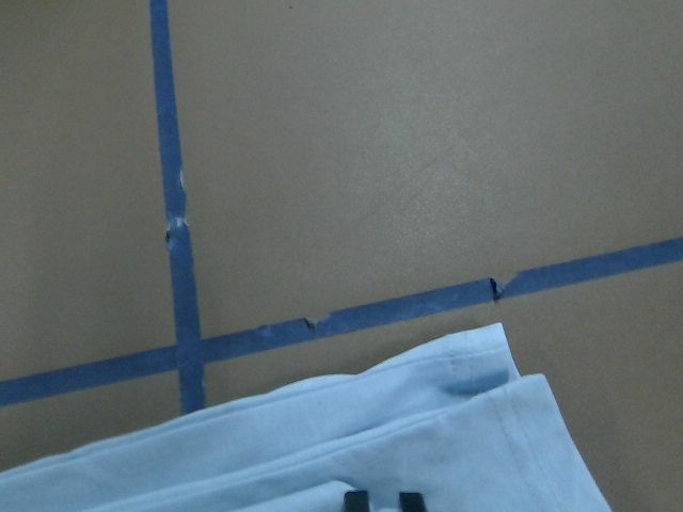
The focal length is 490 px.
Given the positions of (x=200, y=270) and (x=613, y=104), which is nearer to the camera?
(x=200, y=270)

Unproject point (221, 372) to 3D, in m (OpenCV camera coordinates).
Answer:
(-0.047, 0.046, 0.192)

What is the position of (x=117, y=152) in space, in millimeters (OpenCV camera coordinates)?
(-109, -50, 240)

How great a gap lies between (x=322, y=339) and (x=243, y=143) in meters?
0.106

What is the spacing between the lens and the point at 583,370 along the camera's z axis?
18.5 centimetres

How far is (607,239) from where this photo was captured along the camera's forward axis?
21.2 cm

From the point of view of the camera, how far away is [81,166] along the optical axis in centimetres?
23.7

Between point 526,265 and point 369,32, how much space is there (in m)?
0.154

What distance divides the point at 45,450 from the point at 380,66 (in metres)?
0.228

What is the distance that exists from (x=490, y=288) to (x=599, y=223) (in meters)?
0.059

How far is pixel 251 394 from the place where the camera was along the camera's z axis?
0.187 meters

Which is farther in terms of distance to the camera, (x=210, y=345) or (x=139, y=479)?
(x=210, y=345)

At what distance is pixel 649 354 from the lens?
7.42 inches

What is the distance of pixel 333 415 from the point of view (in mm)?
179

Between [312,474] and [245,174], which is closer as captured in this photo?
[312,474]

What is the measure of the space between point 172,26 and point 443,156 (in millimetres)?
171

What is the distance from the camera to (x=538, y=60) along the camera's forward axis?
258 mm

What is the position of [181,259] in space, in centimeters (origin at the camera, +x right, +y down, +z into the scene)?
(-7.0, 0.2, 21.3)

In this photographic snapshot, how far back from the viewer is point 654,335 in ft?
0.631

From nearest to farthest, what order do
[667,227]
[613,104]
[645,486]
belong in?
[645,486] < [667,227] < [613,104]

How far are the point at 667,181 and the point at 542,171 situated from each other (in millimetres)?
56

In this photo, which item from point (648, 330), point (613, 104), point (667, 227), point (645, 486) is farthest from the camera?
point (613, 104)

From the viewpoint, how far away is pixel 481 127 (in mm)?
240
